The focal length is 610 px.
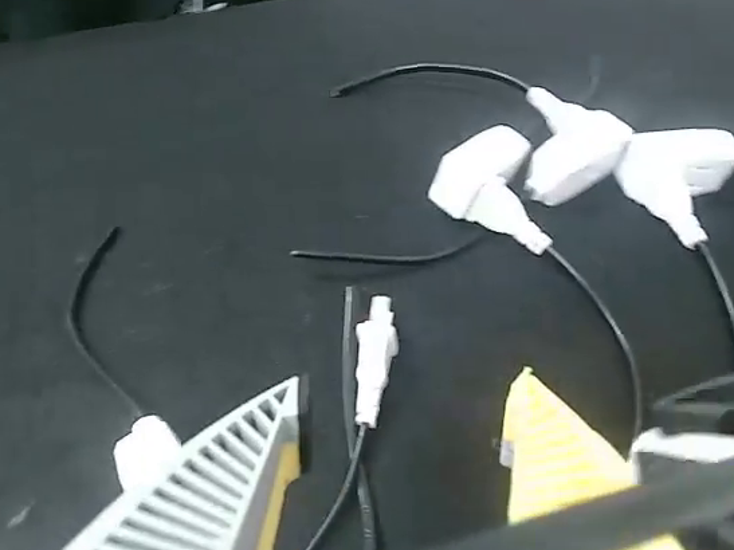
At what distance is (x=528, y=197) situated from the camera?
1.001 ft

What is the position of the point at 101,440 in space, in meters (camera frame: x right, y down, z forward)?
(-0.101, 0.063, 0.228)

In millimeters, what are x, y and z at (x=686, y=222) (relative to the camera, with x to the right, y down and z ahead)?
(144, -24, 284)

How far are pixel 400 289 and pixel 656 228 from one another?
12.6 centimetres

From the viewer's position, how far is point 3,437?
0.227 metres

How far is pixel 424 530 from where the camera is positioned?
0.213m

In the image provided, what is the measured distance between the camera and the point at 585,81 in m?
0.358

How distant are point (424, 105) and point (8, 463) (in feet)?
0.865

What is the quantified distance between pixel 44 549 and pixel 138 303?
10.1cm

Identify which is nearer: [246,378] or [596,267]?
[246,378]

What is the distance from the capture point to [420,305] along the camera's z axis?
0.267m

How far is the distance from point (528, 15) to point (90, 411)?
0.342 metres

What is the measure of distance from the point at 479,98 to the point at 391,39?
0.241 ft

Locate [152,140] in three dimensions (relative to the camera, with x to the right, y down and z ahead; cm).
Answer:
(-11.5, -7.2, 32.4)

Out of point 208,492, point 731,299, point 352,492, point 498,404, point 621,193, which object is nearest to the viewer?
point 208,492

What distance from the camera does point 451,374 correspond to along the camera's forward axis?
24.8 centimetres

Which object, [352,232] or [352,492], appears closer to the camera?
[352,492]

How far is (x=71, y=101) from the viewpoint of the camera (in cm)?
34.2

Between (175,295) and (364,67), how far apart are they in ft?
0.600

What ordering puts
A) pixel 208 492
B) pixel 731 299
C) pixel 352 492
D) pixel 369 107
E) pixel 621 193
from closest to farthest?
pixel 208 492 < pixel 352 492 < pixel 731 299 < pixel 621 193 < pixel 369 107

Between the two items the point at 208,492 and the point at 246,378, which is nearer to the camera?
the point at 208,492

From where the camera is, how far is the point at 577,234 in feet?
0.959

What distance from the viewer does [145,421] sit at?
20.9 cm
